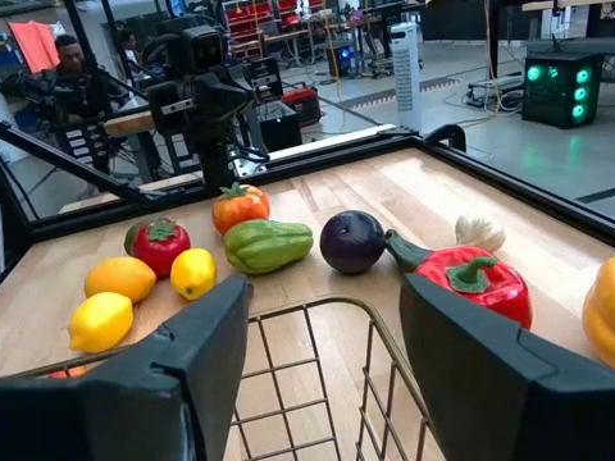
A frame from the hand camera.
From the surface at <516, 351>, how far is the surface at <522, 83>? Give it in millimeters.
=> 4588 mm.
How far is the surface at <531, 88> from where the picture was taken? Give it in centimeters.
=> 348.8 cm.
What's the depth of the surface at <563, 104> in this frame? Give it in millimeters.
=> 3294 mm.
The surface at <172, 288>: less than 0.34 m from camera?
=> No.
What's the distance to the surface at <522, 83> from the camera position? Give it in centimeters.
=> 397.0 cm.
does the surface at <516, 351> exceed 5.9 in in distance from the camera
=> No.
